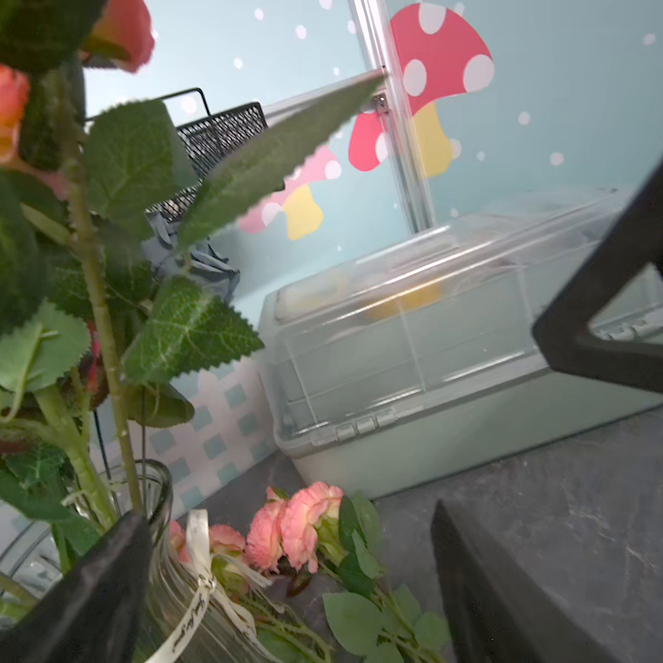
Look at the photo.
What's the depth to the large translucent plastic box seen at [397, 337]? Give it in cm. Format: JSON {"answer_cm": 34.9}
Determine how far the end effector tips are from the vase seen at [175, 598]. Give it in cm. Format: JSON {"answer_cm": 13.3}
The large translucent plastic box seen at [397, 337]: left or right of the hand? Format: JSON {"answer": "right"}
